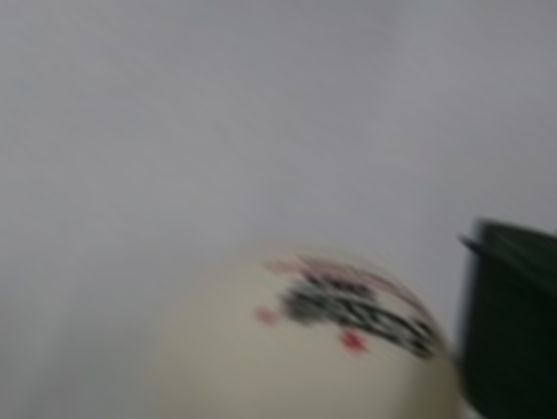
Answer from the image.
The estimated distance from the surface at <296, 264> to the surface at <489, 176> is 85 millimeters.
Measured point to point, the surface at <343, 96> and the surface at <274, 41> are 20 millimeters apart.
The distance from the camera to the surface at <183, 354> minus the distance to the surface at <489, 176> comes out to -77 millimeters.
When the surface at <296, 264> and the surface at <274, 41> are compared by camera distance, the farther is the surface at <274, 41>.
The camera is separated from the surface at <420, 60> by 188 millimeters.
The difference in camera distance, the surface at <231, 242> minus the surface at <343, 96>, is -30 millimeters.
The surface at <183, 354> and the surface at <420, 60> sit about 114 millimeters from each other.
